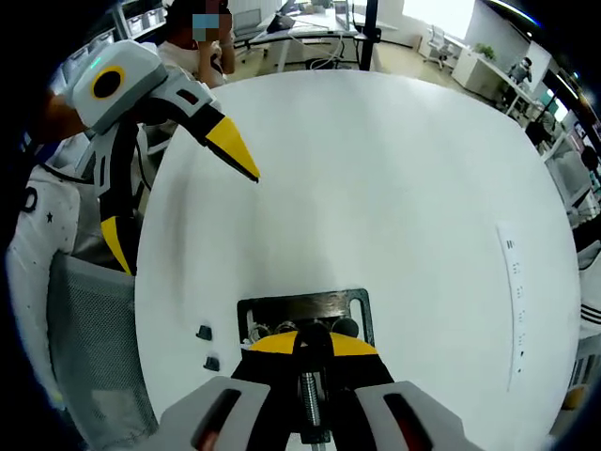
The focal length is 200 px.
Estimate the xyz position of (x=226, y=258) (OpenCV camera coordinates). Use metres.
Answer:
(-0.097, 0.023, 0.217)

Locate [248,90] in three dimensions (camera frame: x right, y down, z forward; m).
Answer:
(-0.140, -0.337, 0.344)

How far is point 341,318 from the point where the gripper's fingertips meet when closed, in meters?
0.021

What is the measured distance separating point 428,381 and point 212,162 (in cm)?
42.7

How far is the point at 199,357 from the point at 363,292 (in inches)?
8.05

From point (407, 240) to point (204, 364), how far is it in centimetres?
28.3

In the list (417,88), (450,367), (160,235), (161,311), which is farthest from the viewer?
(417,88)

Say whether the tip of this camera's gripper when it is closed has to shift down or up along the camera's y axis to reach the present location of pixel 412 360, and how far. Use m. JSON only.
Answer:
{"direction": "down", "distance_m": 0.074}

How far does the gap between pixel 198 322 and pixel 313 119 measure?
13.48 inches

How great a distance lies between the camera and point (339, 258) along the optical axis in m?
0.214

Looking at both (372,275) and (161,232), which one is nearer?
(372,275)

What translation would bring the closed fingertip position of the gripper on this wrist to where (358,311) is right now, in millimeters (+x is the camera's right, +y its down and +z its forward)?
(46, 13, 67)

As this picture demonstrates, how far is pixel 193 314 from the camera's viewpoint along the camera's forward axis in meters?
0.195

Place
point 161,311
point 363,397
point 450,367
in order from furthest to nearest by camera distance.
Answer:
point 161,311
point 450,367
point 363,397

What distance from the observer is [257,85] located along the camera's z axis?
1.152ft

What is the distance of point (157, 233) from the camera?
232 mm

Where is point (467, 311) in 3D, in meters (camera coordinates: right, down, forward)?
(0.201, 0.093, 0.183)

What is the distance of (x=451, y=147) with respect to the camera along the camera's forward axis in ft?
0.895

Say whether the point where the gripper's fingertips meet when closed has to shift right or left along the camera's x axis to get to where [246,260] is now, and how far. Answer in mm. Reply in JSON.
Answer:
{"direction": "left", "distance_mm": 76}

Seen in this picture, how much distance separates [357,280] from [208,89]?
0.225m

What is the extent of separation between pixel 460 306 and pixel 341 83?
476 mm

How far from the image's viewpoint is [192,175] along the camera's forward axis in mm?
262

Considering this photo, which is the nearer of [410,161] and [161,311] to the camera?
[161,311]

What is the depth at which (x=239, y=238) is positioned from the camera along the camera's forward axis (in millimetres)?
225

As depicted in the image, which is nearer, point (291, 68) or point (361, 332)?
point (361, 332)

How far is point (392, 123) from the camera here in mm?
289

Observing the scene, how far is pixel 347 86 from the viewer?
0.335 meters
